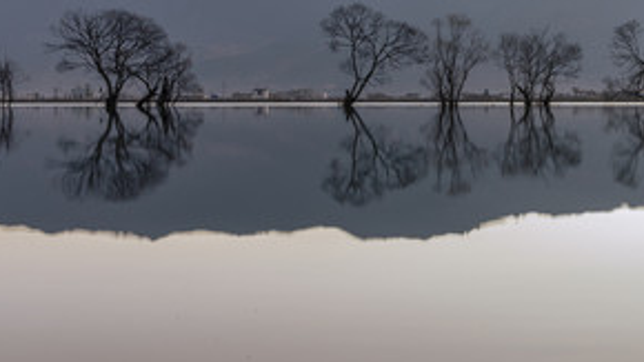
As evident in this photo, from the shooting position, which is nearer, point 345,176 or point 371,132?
point 345,176

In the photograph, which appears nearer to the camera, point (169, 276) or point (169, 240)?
point (169, 276)

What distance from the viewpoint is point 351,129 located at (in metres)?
49.0

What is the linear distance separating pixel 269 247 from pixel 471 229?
326cm

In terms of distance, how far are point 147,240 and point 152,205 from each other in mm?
4235

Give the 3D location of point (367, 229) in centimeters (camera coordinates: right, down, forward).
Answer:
(69, 72, 1559)

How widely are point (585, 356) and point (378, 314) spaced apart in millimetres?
2277

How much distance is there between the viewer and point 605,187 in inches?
833

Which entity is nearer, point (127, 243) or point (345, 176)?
point (127, 243)

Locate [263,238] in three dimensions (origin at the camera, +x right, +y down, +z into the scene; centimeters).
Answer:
(-81, 80, 1488)

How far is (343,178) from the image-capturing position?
23.8 m

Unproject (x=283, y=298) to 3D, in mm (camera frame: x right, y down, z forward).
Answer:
(-376, 1168, 10597)

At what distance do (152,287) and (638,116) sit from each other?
58.4 metres

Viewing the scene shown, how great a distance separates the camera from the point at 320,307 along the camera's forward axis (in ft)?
33.1

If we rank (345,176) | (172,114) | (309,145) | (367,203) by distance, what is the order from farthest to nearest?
(172,114), (309,145), (345,176), (367,203)

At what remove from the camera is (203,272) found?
485 inches

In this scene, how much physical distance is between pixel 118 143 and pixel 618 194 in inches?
903

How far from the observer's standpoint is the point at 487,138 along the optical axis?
133 ft

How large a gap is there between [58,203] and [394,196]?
243 inches

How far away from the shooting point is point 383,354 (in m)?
8.23

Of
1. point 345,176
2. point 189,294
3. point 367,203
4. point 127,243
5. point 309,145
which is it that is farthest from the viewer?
point 309,145

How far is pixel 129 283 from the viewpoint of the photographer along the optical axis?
11556 millimetres

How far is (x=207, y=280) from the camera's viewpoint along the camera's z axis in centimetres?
1173
